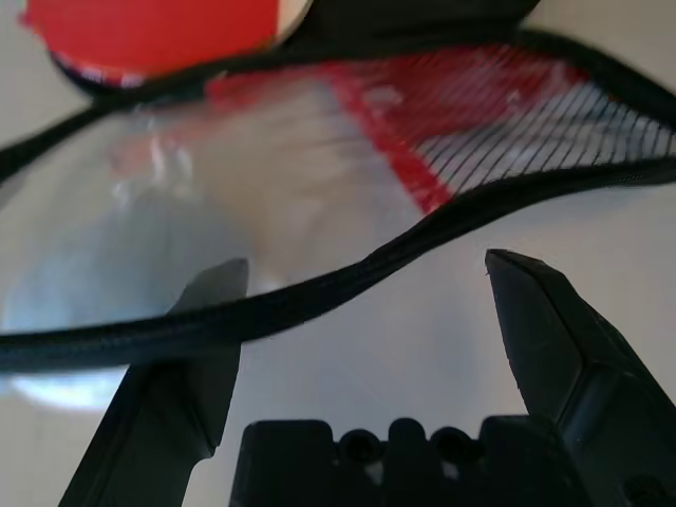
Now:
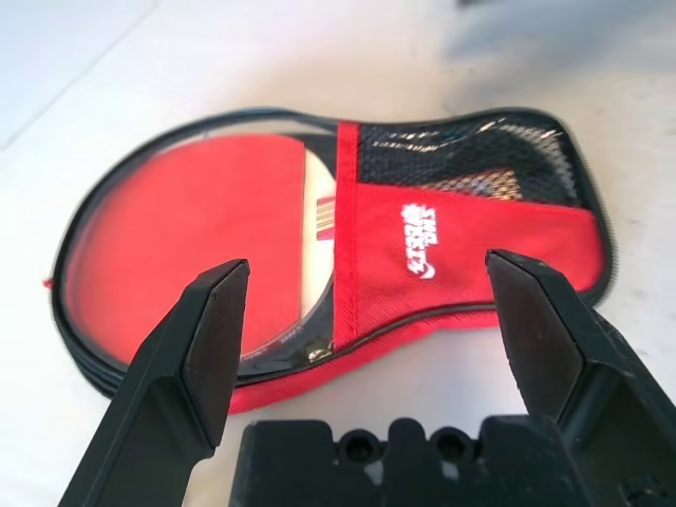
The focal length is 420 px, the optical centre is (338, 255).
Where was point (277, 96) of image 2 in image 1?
out of view
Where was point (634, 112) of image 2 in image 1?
out of view
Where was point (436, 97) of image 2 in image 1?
out of view
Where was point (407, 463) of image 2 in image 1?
on the gripper
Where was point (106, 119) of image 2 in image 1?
out of view
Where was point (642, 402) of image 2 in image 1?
on the gripper
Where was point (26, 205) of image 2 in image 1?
out of view
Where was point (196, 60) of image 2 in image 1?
out of view
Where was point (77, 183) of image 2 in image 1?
out of view
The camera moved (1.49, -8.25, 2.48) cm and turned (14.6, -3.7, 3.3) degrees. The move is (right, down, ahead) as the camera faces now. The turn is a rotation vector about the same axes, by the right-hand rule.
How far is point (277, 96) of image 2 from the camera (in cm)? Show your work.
In image 1: out of view, so can't triangulate
Depth ~ 33.2 cm
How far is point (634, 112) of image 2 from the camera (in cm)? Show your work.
In image 1: out of view, so can't triangulate
Depth ~ 25.5 cm
